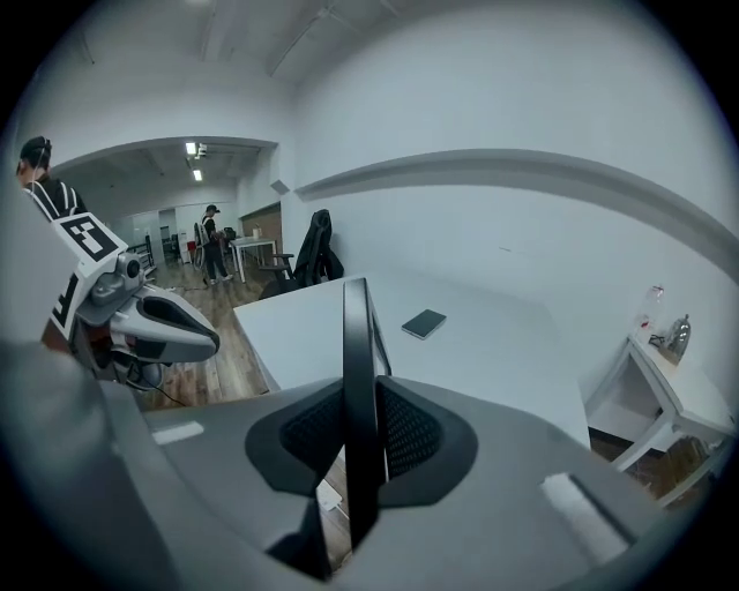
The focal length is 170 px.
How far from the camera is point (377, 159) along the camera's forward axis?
1.077 m

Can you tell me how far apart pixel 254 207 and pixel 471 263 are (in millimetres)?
4872

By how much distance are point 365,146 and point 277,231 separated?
2808 mm

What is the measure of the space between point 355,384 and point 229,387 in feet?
5.028

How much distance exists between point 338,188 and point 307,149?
28.62 inches

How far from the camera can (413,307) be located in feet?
2.014

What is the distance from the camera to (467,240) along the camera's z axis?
3.104 ft

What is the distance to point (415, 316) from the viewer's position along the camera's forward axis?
1.753 ft

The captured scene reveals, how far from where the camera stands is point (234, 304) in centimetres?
224.3

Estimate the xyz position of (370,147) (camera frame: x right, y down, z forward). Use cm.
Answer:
(1.6, -109.4, 107.7)

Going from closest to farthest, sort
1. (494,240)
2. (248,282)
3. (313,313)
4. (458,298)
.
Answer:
(313,313) < (458,298) < (494,240) < (248,282)

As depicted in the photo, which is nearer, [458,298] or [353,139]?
[458,298]

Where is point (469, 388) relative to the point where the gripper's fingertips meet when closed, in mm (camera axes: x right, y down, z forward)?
(206, 133, 182)

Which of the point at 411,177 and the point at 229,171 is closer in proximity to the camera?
the point at 411,177

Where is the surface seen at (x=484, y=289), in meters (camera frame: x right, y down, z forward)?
(0.636, -0.024, 0.850)

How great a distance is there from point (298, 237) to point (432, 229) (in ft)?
6.173

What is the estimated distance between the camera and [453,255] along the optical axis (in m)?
1.031

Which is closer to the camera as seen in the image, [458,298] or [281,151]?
[458,298]

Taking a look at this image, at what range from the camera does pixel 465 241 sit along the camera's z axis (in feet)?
3.124

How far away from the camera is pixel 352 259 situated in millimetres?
1716

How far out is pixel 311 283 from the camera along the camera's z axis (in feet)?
5.174

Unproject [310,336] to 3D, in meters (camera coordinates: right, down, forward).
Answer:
(-0.154, 0.115, 0.445)

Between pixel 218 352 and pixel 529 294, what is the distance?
243.4 cm

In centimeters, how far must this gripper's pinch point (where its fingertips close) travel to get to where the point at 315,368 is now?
27.9

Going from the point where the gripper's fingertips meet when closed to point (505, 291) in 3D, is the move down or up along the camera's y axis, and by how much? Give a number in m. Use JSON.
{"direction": "up", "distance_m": 0.065}

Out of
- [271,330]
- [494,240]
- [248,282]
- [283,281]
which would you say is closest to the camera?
[271,330]

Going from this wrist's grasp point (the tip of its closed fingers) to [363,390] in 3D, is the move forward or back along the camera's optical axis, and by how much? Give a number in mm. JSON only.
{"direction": "back", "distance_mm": 23}
